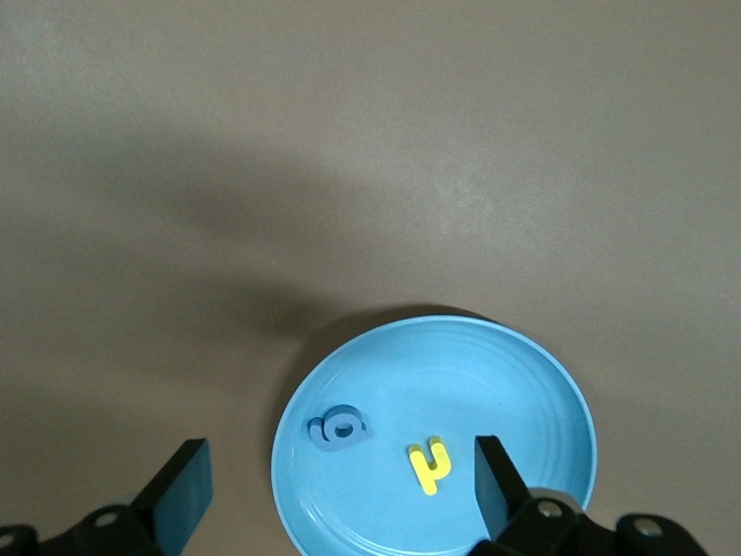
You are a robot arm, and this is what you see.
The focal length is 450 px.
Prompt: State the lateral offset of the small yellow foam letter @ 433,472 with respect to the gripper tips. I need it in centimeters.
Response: 5.0 centimeters right

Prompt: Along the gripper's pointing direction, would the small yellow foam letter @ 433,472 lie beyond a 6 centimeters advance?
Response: Yes

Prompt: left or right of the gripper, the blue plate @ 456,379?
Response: Right

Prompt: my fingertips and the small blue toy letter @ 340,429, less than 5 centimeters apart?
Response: No

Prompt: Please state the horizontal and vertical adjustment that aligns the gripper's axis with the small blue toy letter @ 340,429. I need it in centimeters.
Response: 0.8 centimeters left / 4.8 centimeters down

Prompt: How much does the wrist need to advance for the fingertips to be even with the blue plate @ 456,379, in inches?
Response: Approximately 4.5 inches

